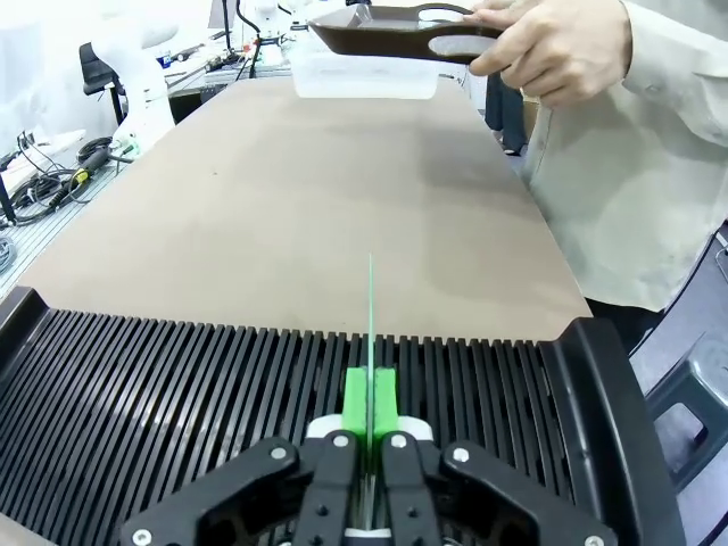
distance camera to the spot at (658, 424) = 1098 mm
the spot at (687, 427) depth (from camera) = 1068 mm
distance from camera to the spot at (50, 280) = 351 mm
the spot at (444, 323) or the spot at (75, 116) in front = the spot at (444, 323)
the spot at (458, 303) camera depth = 322 mm
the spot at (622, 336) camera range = 473 mm
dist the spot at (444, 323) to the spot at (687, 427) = 1426 mm
